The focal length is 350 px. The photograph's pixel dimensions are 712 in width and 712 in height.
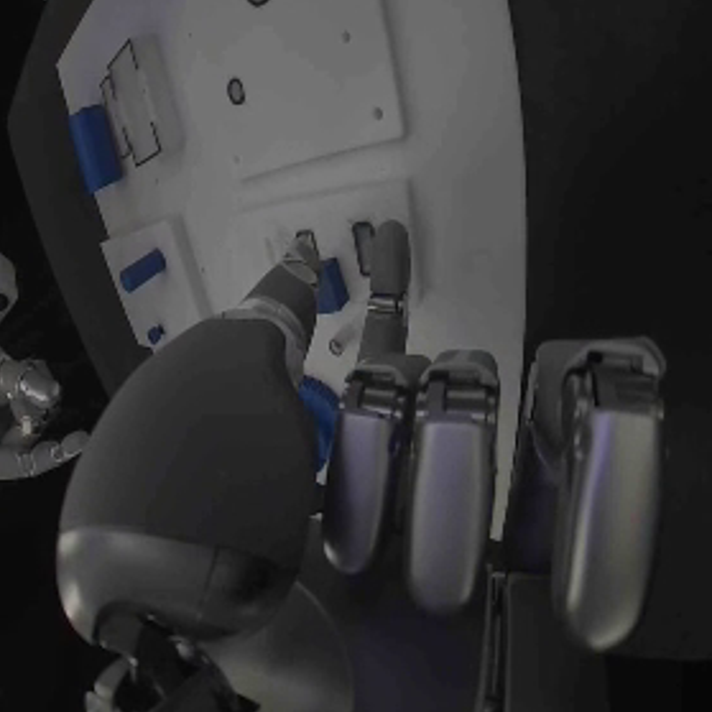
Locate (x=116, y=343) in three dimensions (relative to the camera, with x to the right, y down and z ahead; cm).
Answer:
(-35.1, -1.0, 42.6)

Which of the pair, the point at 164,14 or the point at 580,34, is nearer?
the point at 580,34

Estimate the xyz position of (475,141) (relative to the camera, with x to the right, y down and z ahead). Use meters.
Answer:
(0.052, -0.071, 0.130)

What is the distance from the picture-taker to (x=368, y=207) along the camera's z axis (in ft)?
0.52

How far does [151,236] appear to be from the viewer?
240 millimetres

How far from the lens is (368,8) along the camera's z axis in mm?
113

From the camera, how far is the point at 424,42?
118 mm

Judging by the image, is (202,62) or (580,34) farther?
(202,62)

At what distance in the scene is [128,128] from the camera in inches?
7.51

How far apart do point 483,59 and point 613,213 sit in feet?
0.25

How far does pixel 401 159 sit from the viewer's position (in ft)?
0.48

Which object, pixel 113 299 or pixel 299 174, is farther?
pixel 113 299

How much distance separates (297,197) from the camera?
17.5 centimetres

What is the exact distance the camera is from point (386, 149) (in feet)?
0.48

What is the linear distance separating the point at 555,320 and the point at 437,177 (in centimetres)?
8.0

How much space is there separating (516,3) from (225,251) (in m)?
0.21

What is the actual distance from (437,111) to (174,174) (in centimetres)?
19.0

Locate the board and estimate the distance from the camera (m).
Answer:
[330,16], 0.119 m
